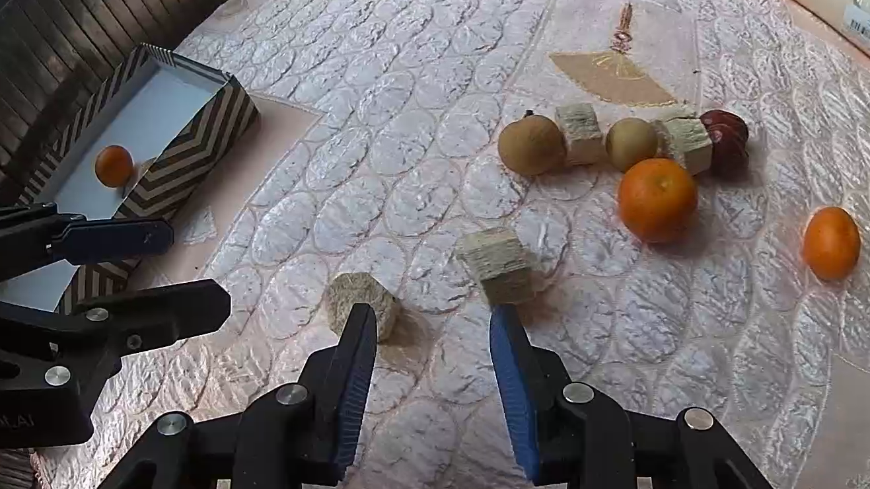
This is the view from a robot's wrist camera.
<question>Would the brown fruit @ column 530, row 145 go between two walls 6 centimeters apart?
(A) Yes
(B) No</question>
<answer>A</answer>
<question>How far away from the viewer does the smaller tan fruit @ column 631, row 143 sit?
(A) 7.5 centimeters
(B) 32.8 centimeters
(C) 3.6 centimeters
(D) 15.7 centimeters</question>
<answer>D</answer>
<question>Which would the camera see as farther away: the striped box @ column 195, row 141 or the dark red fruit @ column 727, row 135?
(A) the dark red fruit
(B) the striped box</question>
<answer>B</answer>
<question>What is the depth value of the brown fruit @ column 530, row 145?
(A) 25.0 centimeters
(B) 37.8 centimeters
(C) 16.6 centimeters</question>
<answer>C</answer>
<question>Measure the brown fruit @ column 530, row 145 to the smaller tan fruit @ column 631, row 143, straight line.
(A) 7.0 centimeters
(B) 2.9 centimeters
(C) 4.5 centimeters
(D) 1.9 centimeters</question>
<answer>C</answer>
